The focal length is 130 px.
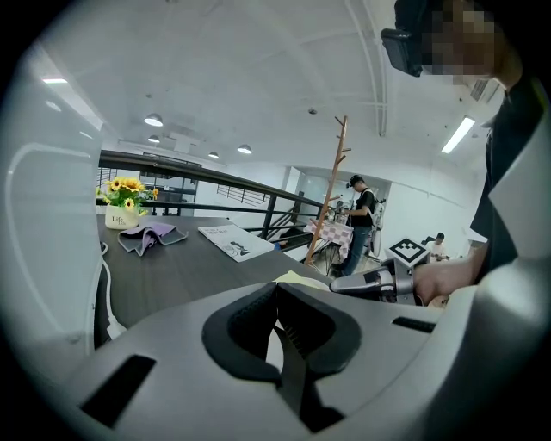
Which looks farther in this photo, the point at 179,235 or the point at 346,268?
the point at 346,268

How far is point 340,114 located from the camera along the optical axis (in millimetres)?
2567

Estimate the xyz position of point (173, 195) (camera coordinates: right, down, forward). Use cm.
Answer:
(-481.9, -126.8, 522.4)

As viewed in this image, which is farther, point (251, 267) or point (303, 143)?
point (303, 143)

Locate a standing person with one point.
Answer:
(357, 225)

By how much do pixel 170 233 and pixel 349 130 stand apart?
15.116 ft

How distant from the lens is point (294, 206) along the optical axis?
4325mm

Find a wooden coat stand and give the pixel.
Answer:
[331,185]

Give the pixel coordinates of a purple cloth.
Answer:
(148, 235)

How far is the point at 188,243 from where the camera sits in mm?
362

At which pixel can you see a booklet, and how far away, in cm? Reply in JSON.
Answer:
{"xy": [234, 240], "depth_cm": 46.3}

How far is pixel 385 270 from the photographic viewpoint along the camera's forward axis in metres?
0.182

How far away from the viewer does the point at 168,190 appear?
5019 mm

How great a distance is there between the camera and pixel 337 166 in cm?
84.9

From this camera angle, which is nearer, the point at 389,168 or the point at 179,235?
the point at 179,235

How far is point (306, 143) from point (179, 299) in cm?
473.4

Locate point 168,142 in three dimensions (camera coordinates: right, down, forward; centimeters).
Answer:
(-432.6, -325.9, 391.3)

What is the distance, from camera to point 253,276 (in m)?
0.309

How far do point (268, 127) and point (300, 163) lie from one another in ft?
5.325

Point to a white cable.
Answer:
[108, 294]

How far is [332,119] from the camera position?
2.809 m

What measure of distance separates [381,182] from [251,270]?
4.198 metres

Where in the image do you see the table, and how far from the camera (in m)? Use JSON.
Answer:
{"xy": [173, 276], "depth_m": 0.218}
